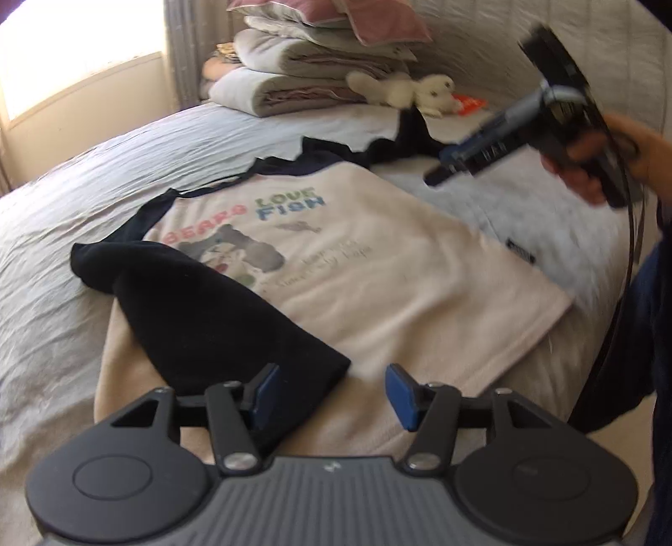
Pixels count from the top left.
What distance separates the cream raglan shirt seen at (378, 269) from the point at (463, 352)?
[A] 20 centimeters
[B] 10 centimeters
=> B
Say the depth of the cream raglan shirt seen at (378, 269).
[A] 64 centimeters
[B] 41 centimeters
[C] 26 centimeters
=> C
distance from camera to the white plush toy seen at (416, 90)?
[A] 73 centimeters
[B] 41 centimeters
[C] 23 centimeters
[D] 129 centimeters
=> A
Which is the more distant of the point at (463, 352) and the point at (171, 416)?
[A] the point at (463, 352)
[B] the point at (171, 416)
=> A
